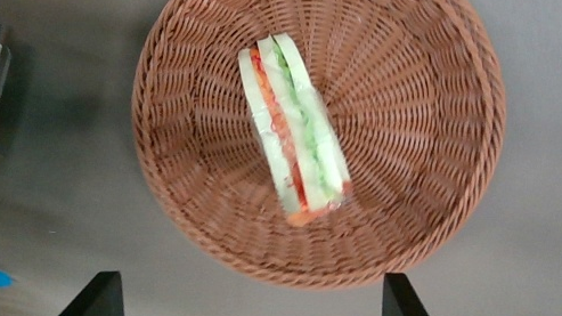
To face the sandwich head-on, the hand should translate 2cm to the right and 3cm up.
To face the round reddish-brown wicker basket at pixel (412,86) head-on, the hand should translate 12cm to the right and 6cm up.
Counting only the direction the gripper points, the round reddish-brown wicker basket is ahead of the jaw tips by 22cm.
